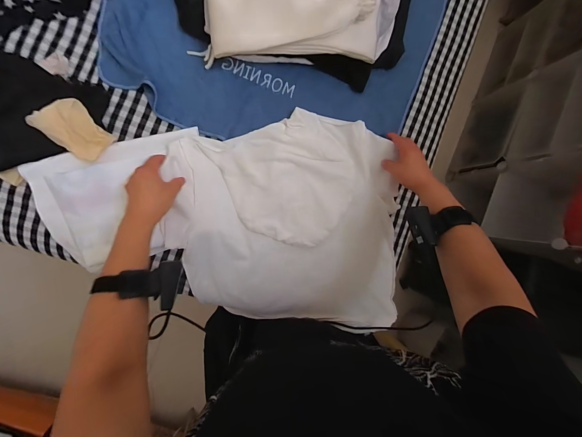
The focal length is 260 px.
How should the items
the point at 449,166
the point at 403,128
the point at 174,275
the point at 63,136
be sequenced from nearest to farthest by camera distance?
the point at 174,275 < the point at 63,136 < the point at 403,128 < the point at 449,166

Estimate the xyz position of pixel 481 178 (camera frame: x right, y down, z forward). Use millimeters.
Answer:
(920, -194, 1259)

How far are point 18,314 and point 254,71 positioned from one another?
163.3 cm

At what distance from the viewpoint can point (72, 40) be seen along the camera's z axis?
504 millimetres

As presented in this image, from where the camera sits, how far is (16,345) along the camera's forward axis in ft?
4.017

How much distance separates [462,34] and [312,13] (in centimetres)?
42.0

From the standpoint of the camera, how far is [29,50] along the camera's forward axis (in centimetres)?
48.6

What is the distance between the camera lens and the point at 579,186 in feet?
2.632

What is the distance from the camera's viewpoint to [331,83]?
1.860 feet

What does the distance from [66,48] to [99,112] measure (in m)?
0.144

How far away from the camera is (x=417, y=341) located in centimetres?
122.8

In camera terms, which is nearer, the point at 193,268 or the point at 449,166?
the point at 193,268

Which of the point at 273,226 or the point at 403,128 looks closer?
the point at 273,226

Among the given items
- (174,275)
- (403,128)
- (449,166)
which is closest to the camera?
(174,275)

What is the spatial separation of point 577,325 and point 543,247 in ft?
0.822

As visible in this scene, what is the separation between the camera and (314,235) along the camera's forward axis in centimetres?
54.2

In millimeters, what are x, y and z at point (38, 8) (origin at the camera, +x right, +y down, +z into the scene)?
(-467, -387, 480)

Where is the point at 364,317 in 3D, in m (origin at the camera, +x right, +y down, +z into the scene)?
(0.167, 0.226, 0.592)

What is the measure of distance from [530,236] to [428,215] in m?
0.850

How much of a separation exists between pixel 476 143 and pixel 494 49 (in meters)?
0.592

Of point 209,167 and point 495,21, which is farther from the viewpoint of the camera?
point 495,21

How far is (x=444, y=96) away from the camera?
2.072 ft

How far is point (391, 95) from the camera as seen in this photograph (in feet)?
1.914
